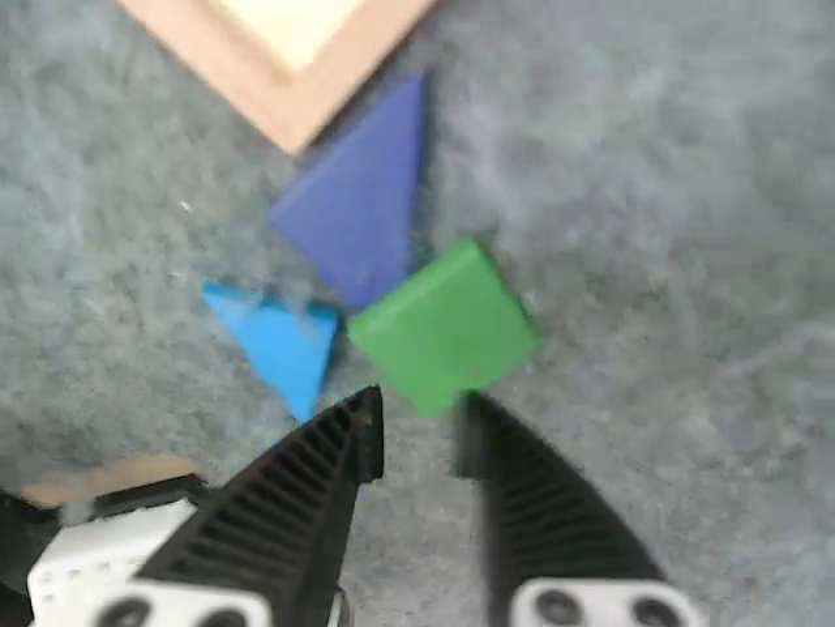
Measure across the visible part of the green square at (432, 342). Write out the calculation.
Physical size ≈ 3.7 cm
Edge pixels: (382, 377), (508, 290)
Size in pixels = √((508 - 382)² + (377 - 290)²) = 153 px
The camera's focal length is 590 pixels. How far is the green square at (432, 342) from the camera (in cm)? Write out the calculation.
Distance = focal length × physical size / size in pixels = 590 × 3.7 / 153 = 14.3 cm
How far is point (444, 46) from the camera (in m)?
0.121
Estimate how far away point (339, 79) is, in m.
0.116
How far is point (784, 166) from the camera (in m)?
0.129
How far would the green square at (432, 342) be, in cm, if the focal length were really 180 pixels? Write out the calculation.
Distance = focal length × physical size / size in pixels = 180 × 3.7 / 153 = 4.4 cm
